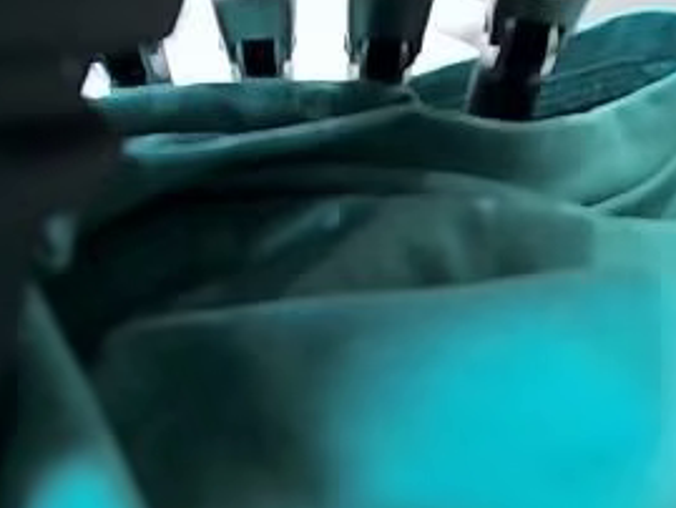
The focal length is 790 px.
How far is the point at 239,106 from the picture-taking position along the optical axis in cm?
13.7

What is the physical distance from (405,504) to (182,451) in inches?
1.06

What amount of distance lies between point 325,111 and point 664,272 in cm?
6.0

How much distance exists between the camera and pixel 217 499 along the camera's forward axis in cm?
8.7

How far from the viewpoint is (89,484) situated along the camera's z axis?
0.078 metres

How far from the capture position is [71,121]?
62mm

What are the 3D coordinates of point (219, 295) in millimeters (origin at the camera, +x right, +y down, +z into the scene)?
(-17, 6, 113)

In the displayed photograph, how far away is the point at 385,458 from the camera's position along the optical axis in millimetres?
94

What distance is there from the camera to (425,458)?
95mm

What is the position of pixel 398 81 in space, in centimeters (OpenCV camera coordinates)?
(1.2, -3.4, 15.7)

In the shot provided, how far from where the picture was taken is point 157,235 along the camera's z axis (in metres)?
0.118

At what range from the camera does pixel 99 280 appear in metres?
0.113

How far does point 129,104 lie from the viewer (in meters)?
0.134

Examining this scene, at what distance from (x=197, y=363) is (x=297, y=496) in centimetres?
2.1

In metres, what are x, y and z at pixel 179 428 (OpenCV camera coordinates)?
(-0.019, 0.021, 0.093)

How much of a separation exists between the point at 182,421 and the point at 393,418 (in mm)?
26
